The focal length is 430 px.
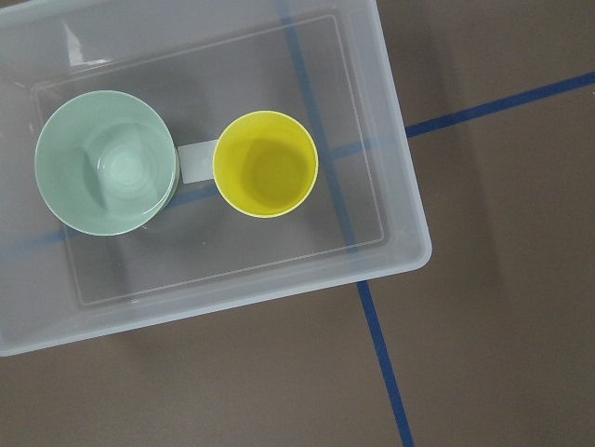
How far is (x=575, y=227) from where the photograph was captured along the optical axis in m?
0.379

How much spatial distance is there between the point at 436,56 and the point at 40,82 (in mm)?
366

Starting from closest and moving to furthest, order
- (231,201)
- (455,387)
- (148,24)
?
(231,201), (148,24), (455,387)

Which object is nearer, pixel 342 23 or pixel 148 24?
pixel 148 24

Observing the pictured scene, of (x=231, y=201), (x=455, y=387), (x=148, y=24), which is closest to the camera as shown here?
(x=231, y=201)

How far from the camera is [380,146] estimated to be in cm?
35.2

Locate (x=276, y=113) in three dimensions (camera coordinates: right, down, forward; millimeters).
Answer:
(-15, -81, 310)

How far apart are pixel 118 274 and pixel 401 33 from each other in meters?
0.338

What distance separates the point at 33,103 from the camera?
404 mm

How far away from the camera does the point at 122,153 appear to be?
1.311 ft

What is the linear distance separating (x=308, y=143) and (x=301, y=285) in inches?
4.20

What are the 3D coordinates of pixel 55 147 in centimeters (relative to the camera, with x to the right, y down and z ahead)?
(-20.8, -6.7, 37.0)

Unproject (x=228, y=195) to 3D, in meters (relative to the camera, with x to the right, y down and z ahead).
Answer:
(-0.053, -0.024, 0.329)

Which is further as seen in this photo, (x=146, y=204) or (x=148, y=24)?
(x=146, y=204)

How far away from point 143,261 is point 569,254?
38.2 centimetres

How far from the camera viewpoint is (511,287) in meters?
0.382

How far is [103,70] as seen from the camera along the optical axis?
0.402 m

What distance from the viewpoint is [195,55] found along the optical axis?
397mm

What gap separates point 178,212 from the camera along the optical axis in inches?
15.70

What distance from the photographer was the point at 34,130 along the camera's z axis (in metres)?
0.401

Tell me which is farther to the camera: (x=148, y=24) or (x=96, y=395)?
(x=96, y=395)

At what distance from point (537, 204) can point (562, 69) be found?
12.1cm

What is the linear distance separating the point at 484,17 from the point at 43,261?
44.5 cm
